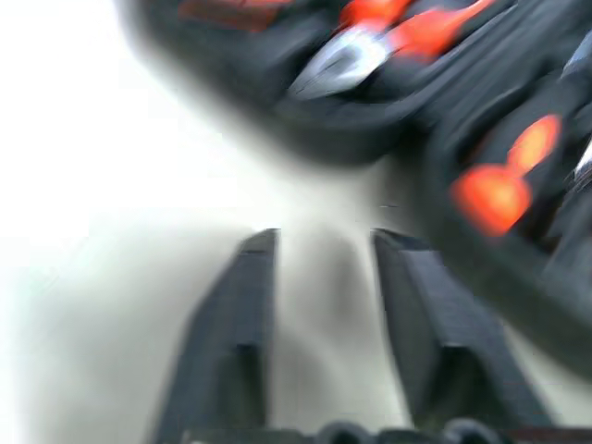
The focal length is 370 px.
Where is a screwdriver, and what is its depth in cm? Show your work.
Pixel: (519, 157)
Edge pixels: (512, 113), (564, 152)
Apparent size = √((564 - 512)² + (152 - 113)²) = 65 px
Physical size ≈ 2.0 cm
Depth = focal length · physical size / apparent size = 370 · 2.0 / 65 = 11.4 cm
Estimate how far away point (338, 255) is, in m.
0.112
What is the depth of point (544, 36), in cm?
14.5
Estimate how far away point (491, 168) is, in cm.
10.9
